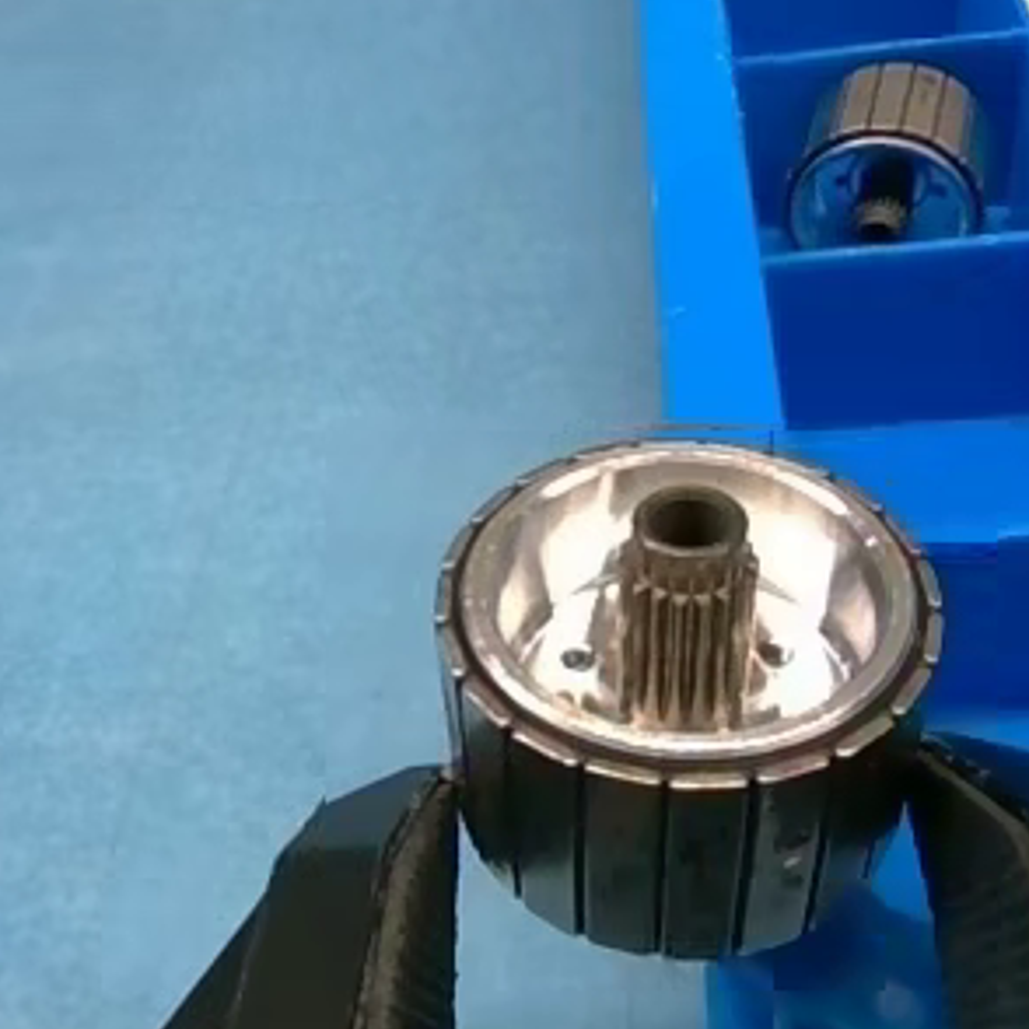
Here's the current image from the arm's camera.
Prompt: Hey, how wide's the metal roller near x=684, y=624?
1. 3.1 cm
2. 2.1 cm
3. 1.5 cm
4. 4.5 cm
Response: 1. 3.1 cm

